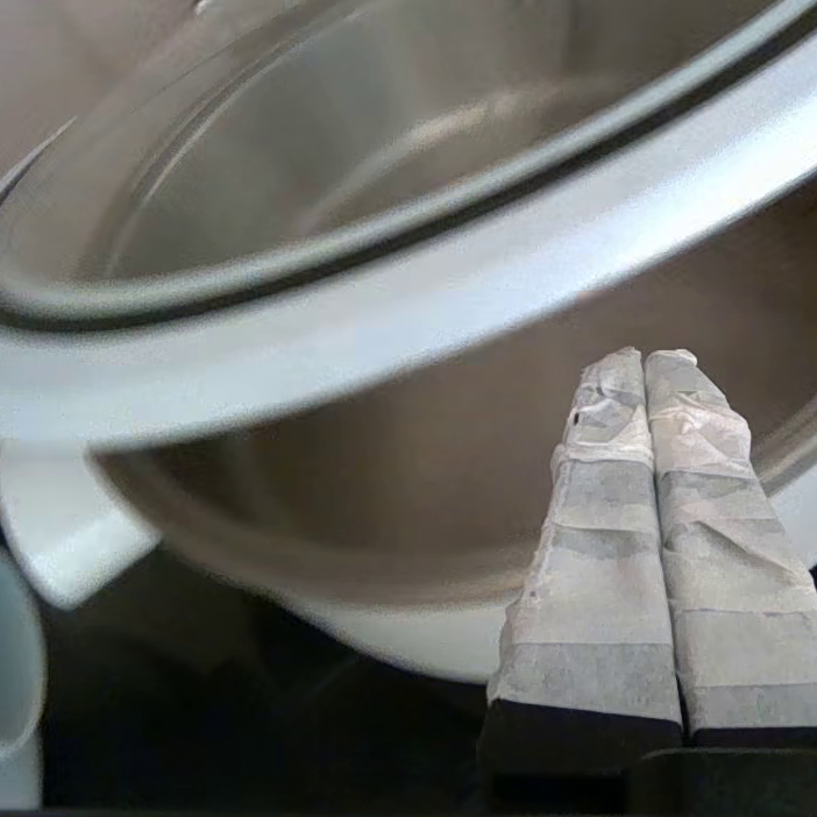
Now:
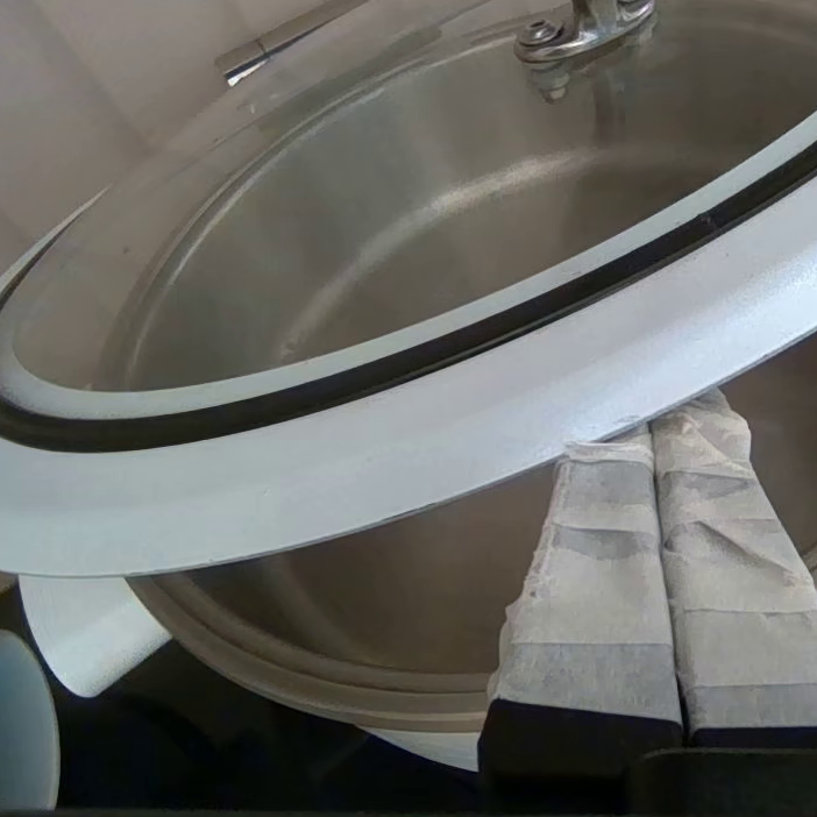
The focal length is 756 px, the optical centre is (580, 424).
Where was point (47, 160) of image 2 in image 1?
[7, 89]
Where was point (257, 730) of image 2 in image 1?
[238, 648]
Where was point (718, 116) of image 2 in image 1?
[688, 43]
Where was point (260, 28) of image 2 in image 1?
out of view
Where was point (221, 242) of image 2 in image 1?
[190, 168]
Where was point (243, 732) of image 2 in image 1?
[224, 651]
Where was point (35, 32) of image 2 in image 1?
out of view
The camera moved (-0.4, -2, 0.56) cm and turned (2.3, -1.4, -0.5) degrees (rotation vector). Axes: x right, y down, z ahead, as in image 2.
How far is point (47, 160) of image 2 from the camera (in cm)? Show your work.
Same point in image 1: (7, 89)
Lens distortion: too large to triangulate
Depth: about 37.2 cm
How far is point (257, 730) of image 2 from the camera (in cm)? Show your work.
Same point in image 1: (238, 648)
Lens distortion: small
Without the rotation = (238, 648) rotated by (-2.3, 1.4, 0.5) degrees = (254, 676)
Parallax in y = 676 - 730 = -54 px
Pixels from centre = 676 - 424 = 252 px
Depth = (focal length * move down - pixels from centre * move ahead) / parallax = (756 * (-2) - 252 * 0.56) / (-54) = (-1512 - 141.12) / (-54) = -1653.12 / (-54) = 30.6 cm
